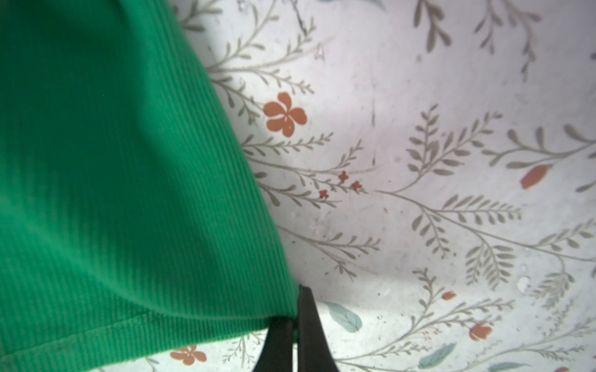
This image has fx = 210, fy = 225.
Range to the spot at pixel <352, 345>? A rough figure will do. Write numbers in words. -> One hundred ten millimetres
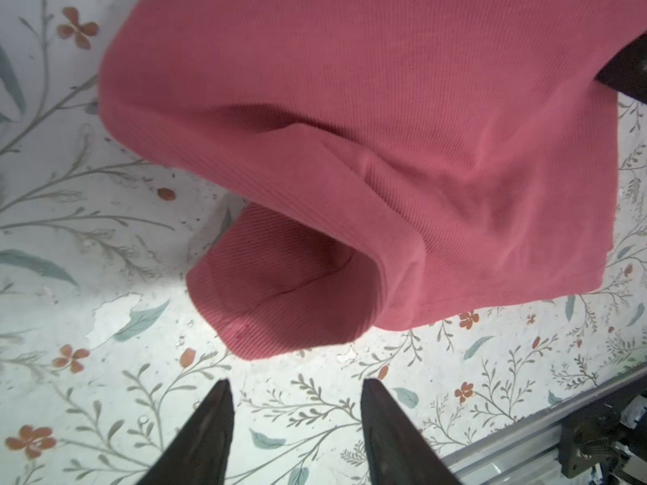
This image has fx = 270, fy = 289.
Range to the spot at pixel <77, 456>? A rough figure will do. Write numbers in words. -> One hundred thirty-seven millimetres
